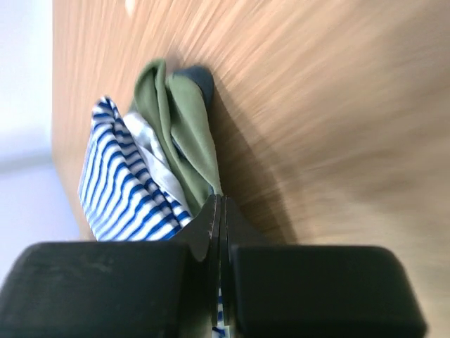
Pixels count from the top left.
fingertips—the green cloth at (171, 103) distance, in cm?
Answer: approx. 7.7 cm
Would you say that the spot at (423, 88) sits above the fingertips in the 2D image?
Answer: yes
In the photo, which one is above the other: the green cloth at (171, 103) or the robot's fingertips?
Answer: the green cloth at (171, 103)
